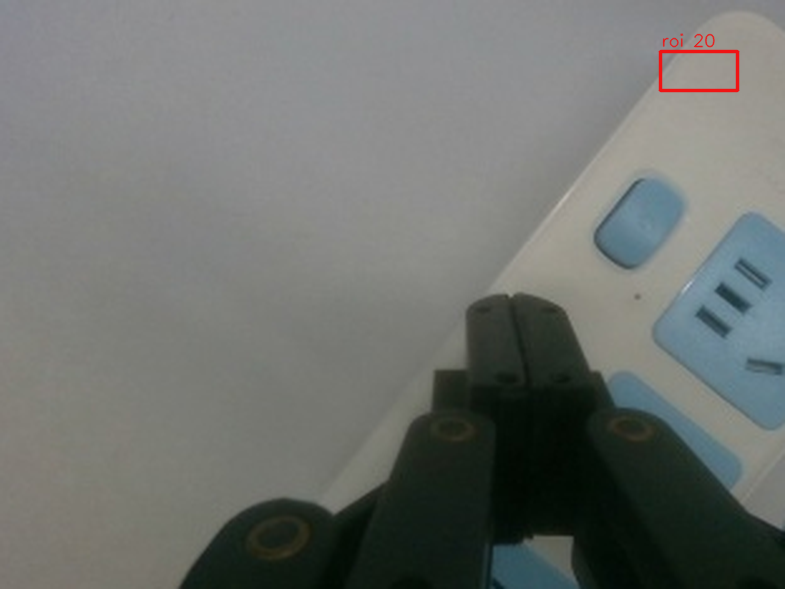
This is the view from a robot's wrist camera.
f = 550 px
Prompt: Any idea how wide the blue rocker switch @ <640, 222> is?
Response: 0.013 metres

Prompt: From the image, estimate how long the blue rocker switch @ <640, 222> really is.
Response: 0.019 metres

